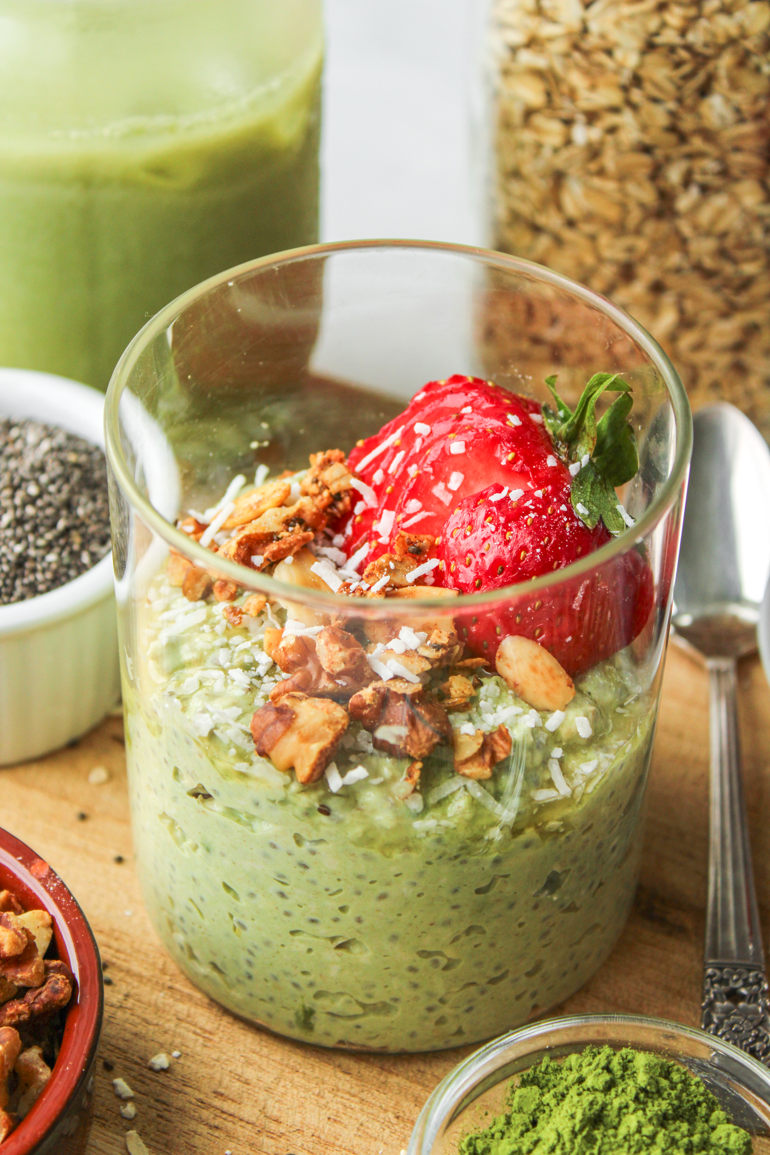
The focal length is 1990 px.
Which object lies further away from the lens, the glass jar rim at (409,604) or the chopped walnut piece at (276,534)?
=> The chopped walnut piece.
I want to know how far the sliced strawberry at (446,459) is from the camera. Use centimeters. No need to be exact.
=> ~29 cm.
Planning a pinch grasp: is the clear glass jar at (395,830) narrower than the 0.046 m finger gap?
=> No.
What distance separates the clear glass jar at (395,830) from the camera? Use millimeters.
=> ~261 mm.
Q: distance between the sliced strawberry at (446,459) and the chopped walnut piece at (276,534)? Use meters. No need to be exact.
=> ~0.03 m.
